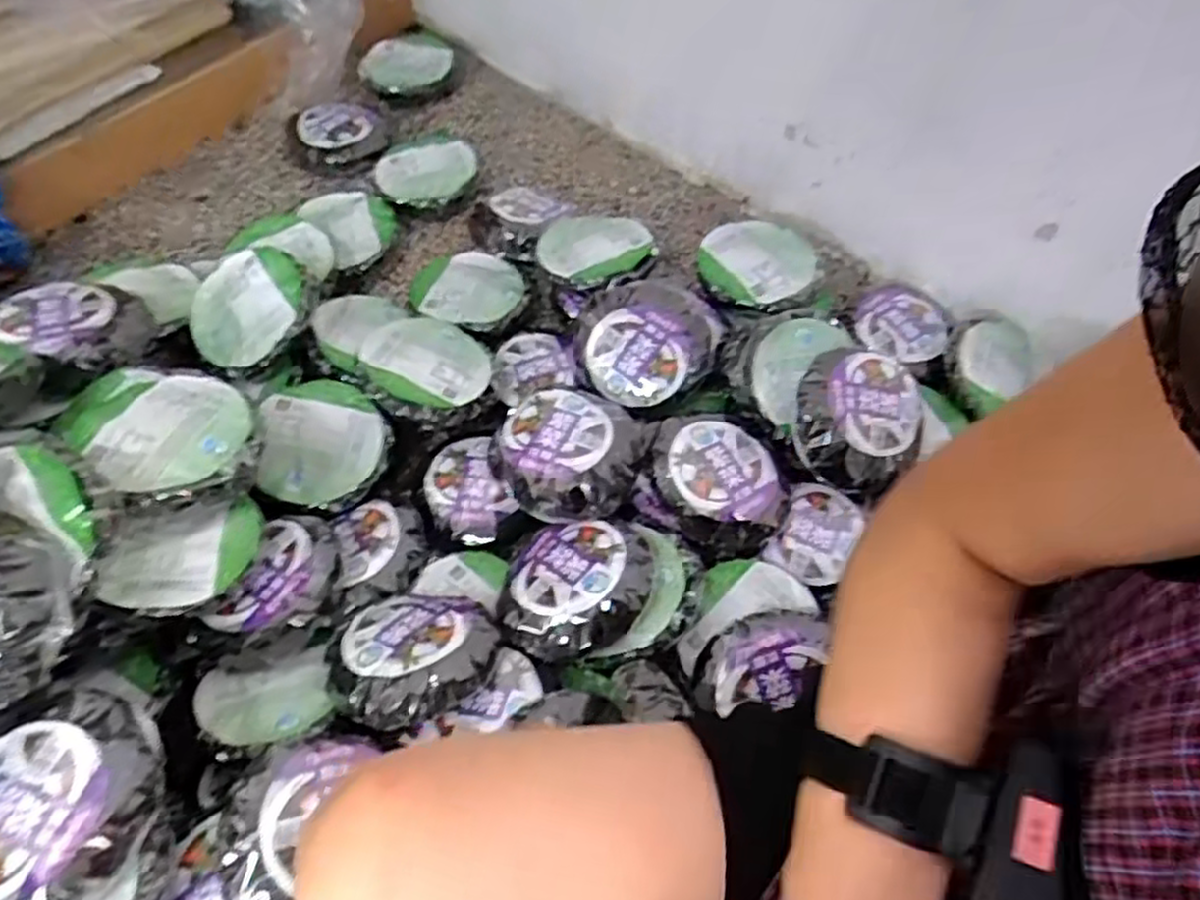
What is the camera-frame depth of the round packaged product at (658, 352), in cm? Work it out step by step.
Edges: (575, 340), (721, 340)
Real span across the view: about 17.4 cm
Span in the image = 721 - 575 = 146 px
Focal length: about 760 px
Distance = focal length * real span / span in the image = 760 * 17.4 / 146 = 90.6 cm
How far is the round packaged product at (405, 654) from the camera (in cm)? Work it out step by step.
Edges: (332, 654), (495, 654)
Real span across the view: about 15.0 cm
Span in the image = 495 - 332 = 163 px
Distance = focal length * real span / span in the image = 760 * 15.0 / 163 = 69.9 cm
